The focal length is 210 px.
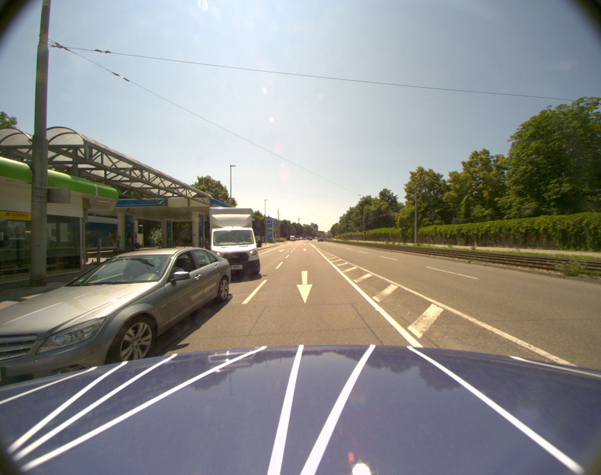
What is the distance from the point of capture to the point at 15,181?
633 cm

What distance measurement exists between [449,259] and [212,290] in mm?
15597

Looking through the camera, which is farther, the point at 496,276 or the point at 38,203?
the point at 496,276

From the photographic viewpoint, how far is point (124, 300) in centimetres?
295

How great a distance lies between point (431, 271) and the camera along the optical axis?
981cm

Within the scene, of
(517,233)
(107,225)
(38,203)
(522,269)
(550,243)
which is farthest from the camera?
(107,225)

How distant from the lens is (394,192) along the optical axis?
7253 cm

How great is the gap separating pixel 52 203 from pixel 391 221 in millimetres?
70270

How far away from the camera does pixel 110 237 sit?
96.9 ft

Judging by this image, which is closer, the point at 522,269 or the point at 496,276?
the point at 496,276

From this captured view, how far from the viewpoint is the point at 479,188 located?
33.6 metres

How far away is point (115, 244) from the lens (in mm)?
30336

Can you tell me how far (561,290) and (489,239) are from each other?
74.6 ft

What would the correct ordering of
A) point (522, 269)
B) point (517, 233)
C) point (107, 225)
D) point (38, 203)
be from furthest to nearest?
1. point (107, 225)
2. point (517, 233)
3. point (522, 269)
4. point (38, 203)

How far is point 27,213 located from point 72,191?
149cm

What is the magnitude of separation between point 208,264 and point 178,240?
56.0 meters

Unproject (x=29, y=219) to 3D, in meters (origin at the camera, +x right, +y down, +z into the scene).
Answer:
(-8.64, -0.64, 6.70)

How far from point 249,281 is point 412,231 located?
3944 centimetres

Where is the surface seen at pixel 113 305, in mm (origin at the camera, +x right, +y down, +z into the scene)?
(-2392, 831, 2690)

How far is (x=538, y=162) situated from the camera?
2060 cm

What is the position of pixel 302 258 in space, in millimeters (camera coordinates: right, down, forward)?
(76, 1483, 16590)

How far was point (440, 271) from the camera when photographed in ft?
31.5

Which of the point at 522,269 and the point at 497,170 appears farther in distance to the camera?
the point at 497,170
